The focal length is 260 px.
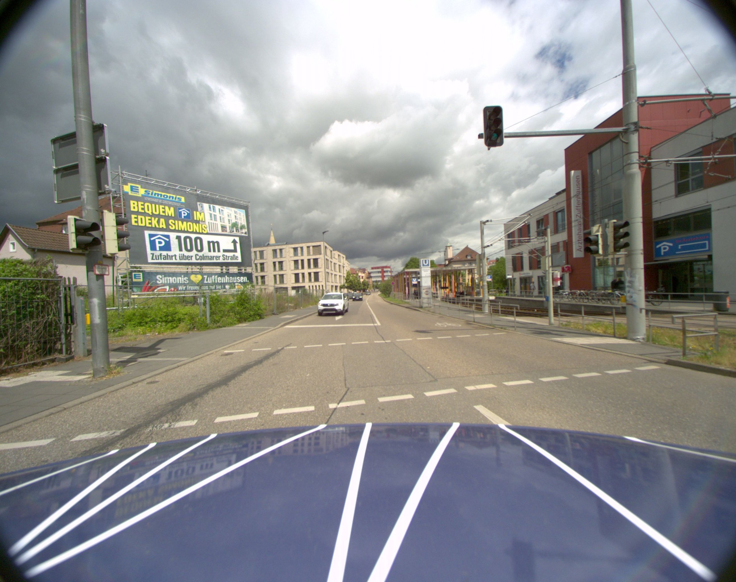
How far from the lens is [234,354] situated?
7264 mm

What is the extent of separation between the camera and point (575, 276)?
27.9m

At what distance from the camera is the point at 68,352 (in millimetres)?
6297

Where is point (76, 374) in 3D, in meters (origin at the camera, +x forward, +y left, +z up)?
(5.63, 6.38, -1.76)

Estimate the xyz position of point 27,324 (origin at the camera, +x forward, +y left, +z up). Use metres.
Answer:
(5.66, 7.48, -0.68)

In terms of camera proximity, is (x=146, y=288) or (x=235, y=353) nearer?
(x=235, y=353)

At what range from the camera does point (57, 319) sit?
6017 millimetres

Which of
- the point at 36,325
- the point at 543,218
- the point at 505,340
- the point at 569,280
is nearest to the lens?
the point at 36,325

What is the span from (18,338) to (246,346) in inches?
180

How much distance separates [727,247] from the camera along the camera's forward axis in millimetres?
16717

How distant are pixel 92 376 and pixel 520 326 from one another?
13.6 meters

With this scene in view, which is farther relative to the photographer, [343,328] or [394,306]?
[394,306]

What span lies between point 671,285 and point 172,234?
3533 cm

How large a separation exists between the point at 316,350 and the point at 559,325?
1066 centimetres

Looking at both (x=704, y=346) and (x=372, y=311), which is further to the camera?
(x=372, y=311)

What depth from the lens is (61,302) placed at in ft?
20.0

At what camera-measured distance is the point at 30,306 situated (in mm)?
5623

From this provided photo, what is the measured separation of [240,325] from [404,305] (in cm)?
1681

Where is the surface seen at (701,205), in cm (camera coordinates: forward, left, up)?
(1787, -2296, 613)

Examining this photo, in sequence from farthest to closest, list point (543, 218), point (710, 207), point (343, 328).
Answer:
1. point (543, 218)
2. point (710, 207)
3. point (343, 328)

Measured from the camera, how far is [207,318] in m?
11.4

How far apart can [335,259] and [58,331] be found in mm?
71754

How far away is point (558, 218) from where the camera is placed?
3158 centimetres
